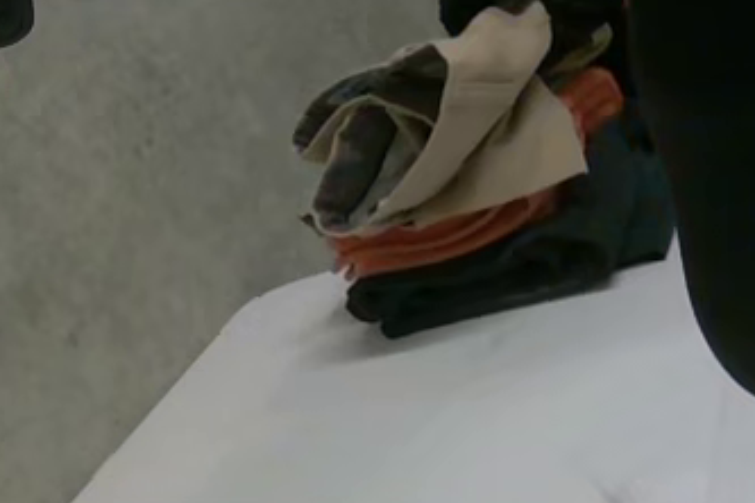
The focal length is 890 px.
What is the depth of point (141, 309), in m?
0.901
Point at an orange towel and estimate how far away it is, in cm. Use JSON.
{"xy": [592, 98], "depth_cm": 60.0}
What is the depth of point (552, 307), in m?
0.609
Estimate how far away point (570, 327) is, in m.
0.572
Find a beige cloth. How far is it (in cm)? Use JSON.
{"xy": [488, 139], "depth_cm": 56.9}
